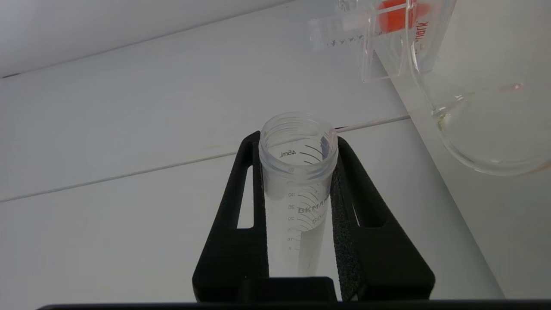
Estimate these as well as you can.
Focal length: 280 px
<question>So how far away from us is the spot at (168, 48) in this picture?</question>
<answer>0.649 m.</answer>
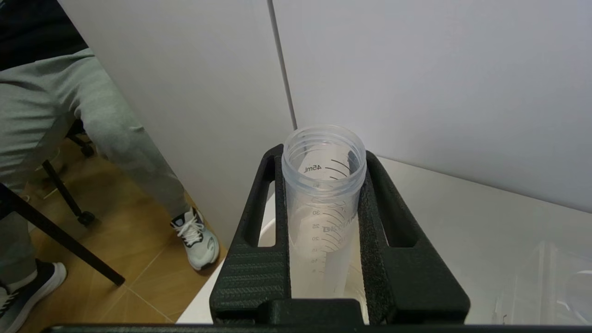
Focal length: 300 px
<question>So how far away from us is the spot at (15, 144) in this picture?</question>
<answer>0.941 m.</answer>
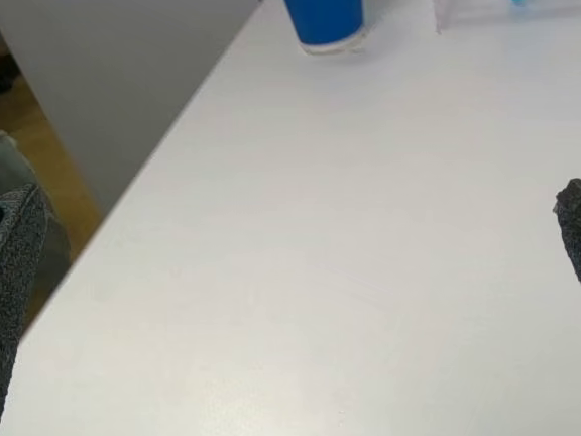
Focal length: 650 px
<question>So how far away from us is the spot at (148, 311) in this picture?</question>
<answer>0.375 m.</answer>
